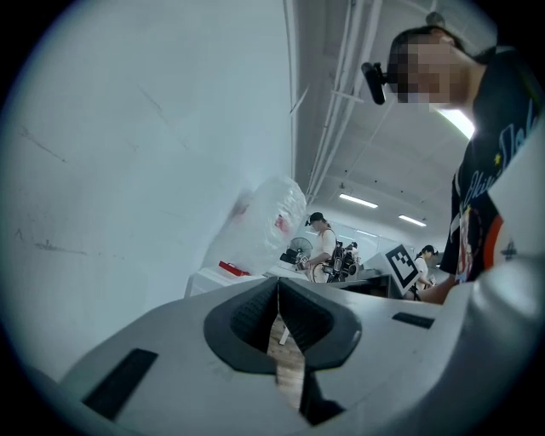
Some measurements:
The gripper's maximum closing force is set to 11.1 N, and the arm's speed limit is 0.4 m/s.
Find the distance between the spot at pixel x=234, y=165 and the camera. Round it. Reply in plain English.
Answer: Along the camera's viewing axis, the spot at pixel x=234, y=165 is 47 centimetres out.
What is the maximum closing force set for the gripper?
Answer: The maximum closing force of the gripper is set to 11.1 N.
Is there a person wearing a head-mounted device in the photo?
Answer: Yes, the person on the right is wearing a device on the head.
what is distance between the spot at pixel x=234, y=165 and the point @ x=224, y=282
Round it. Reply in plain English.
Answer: Straight-line distance, the spot at pixel x=234, y=165 to the point @ x=224, y=282: 42 centimetres.
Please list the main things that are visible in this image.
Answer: Gripper jaws, people, a clear plastic bag, a fan, a black-and-white marker, a white wall, ceiling lights
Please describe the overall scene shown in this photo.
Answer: The view is a wide fisheye image taken from a gripper, with its dark jaws in the foreground. A person in a dark printed shirt stands close by on the right, and other people are working in the background. The room has a white wall on the left and bright lights along the ceiling.
